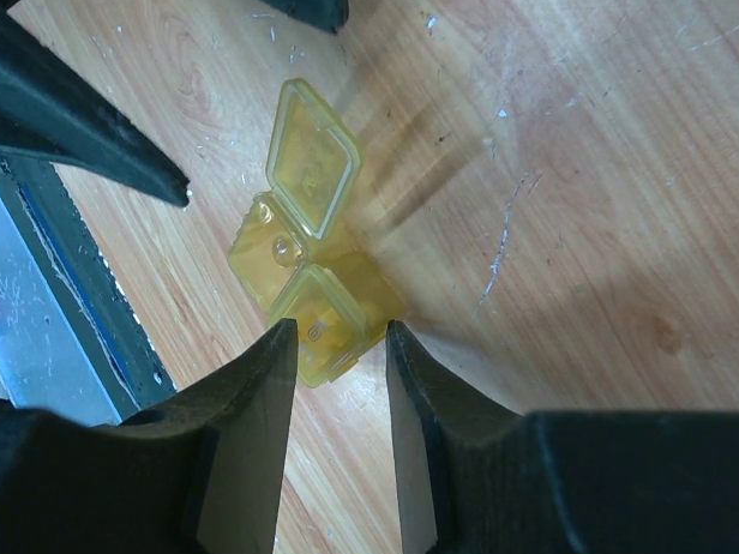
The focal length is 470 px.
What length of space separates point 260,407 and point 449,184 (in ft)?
0.247

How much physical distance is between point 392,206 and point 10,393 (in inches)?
28.85

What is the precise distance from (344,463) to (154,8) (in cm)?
20.2

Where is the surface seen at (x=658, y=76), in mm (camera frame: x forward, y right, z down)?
(92, 57, -40)

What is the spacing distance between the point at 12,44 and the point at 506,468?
95mm

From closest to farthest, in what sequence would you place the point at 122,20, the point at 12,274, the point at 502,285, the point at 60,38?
1. the point at 502,285
2. the point at 122,20
3. the point at 60,38
4. the point at 12,274

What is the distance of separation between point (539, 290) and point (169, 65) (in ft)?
0.550

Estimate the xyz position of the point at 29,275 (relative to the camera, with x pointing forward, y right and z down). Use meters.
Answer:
(0.397, -0.295, -0.002)

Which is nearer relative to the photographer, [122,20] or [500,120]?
[500,120]

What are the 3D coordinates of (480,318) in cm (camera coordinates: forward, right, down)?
(13.5, 3.2, 1.2)

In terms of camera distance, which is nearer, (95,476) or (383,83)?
(95,476)

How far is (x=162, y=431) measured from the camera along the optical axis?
6.4cm

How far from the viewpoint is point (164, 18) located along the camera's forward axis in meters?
0.178

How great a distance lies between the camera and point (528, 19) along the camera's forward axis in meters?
0.102

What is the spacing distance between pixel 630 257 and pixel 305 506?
20.0 centimetres

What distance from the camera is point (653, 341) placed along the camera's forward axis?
108 millimetres

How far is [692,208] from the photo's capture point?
0.095 metres

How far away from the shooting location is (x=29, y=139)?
0.101 m

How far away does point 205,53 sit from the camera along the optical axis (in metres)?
0.170

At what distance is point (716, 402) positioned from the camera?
0.104 metres

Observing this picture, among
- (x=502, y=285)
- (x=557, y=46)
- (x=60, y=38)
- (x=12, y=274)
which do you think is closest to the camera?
(x=557, y=46)

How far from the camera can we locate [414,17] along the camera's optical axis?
11.8 centimetres

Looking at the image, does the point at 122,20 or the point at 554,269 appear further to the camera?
the point at 122,20
